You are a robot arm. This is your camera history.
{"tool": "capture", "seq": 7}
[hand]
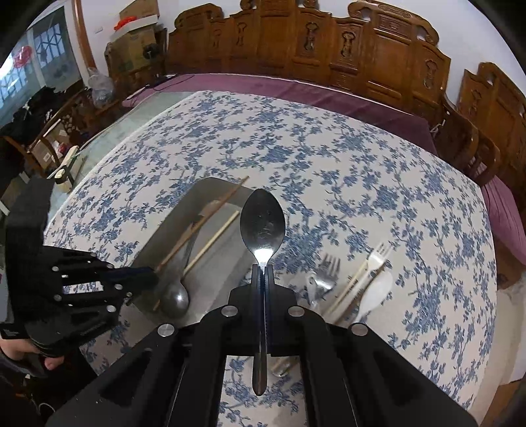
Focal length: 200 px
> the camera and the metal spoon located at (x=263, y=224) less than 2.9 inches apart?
no
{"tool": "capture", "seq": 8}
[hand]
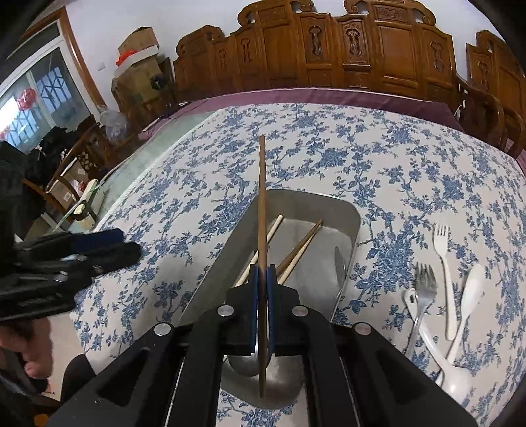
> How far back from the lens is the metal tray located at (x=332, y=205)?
8 inches
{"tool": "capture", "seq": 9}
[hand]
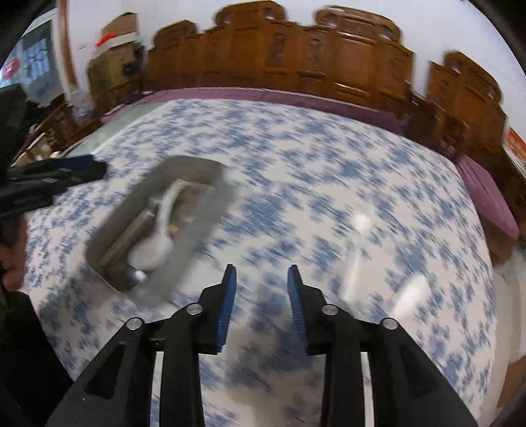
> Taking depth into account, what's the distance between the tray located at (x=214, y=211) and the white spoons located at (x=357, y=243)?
8 inches
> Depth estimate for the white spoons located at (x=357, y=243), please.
10 inches
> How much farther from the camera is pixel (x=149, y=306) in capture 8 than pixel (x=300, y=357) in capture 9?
3 inches
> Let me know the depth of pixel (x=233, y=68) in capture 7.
44 inches
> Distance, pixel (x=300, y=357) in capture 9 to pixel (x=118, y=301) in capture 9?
9 inches
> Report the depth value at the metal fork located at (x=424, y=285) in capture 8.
6 inches
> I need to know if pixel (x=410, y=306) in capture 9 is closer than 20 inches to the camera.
yes
